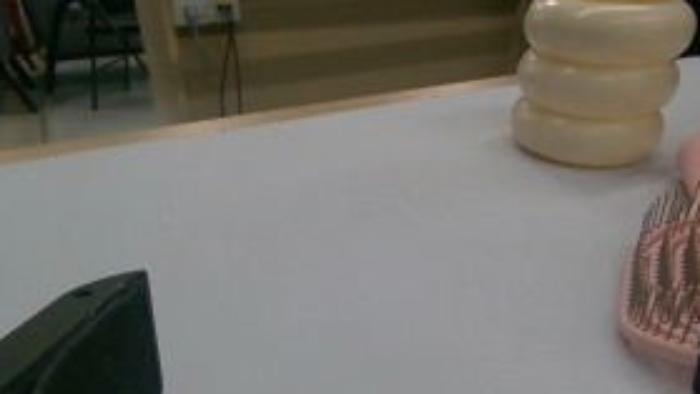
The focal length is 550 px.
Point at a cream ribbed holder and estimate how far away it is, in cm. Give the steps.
Location: (610, 36)
Edges: (521, 65), (675, 87)
Apparent span = sqrt((675 - 521)^2 + (87 - 65)^2) = 156 px
Real span ≈ 9.6 cm
Depth = focal length * real span / apparent span = 550 * 9.6 / 156 = 33.8 cm
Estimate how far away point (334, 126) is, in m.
0.436
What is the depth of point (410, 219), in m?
0.302
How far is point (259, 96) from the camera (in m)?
1.599
